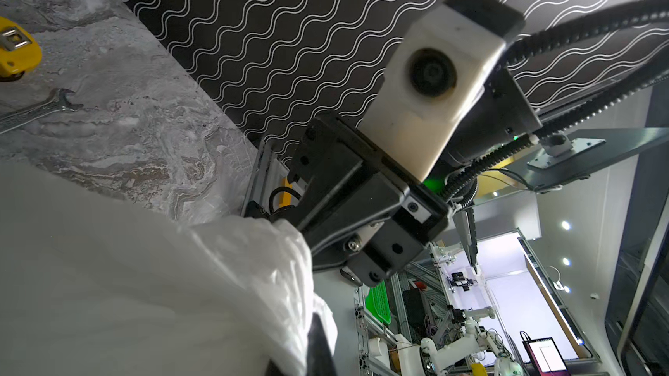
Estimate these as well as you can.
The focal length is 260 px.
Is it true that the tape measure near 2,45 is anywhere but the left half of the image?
no

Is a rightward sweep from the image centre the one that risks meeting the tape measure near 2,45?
no

